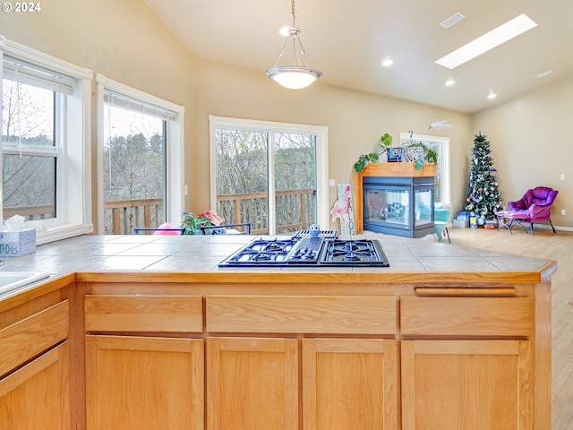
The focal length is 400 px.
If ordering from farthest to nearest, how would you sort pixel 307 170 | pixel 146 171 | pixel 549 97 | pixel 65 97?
pixel 549 97
pixel 307 170
pixel 146 171
pixel 65 97

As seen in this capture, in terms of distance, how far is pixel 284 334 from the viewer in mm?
1454

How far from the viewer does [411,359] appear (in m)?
1.43

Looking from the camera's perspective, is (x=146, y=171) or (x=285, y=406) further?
(x=146, y=171)

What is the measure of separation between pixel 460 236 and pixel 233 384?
7465 mm

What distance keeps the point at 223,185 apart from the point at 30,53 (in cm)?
291

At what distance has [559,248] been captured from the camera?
6531 millimetres

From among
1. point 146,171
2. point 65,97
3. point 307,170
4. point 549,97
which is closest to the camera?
point 65,97

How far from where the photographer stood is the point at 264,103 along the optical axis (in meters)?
5.24

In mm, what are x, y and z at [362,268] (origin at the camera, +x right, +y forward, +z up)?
(282, 1482, -199)

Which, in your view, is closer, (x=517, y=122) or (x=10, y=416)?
(x=10, y=416)

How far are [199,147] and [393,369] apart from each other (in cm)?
378

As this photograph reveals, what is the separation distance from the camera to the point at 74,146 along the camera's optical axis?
268 cm

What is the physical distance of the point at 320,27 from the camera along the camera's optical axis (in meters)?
4.17

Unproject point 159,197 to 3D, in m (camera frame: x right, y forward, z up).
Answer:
(-1.30, 4.09, 0.18)

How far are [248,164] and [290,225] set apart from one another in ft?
3.72

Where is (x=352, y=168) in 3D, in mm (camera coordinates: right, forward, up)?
(1083, 6535, 759)

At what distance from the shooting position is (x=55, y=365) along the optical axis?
1.42 meters

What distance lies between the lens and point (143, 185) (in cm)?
378

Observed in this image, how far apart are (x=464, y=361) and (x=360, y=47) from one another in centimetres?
422

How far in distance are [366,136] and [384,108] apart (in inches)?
29.5

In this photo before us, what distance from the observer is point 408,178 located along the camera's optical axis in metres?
6.06

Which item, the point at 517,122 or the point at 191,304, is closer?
the point at 191,304
